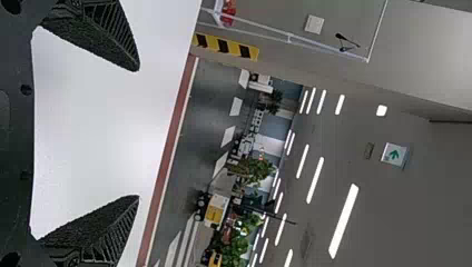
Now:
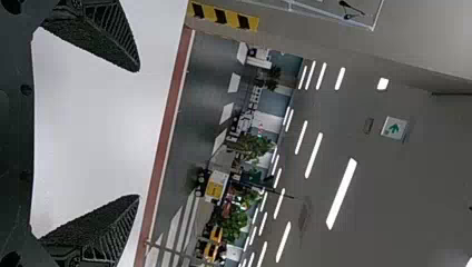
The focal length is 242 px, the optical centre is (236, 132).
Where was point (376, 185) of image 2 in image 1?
[379, 212]
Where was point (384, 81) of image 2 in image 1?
[383, 108]
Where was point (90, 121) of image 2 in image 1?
[97, 156]
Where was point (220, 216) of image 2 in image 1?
[220, 242]
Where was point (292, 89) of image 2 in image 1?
[293, 113]
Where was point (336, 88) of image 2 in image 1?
[337, 113]
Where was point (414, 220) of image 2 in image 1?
[419, 250]
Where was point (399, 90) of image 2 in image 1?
[397, 117]
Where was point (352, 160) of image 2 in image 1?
[354, 186]
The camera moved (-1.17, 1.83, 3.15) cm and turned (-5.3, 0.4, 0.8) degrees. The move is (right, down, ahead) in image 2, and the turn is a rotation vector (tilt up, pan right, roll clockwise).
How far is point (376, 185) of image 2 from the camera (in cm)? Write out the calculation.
Same point in image 1: (379, 212)
Lens distortion: small
With the camera's turn undone = (379, 212) rotated by (5.3, -0.4, -0.8) degrees = (374, 186)
Parallax in x = 374 - 376 = -2 px, too small to triangulate
Estimated depth ≈ 308.1 cm
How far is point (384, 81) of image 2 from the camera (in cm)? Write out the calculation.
Same point in image 1: (383, 108)
Lens distortion: small
With the camera's turn undone = (383, 108) rotated by (5.3, -0.4, -0.8) degrees = (382, 83)
Parallax in x = 382 - 384 = -2 px, too small to triangulate
Estimated depth ≈ 360.7 cm
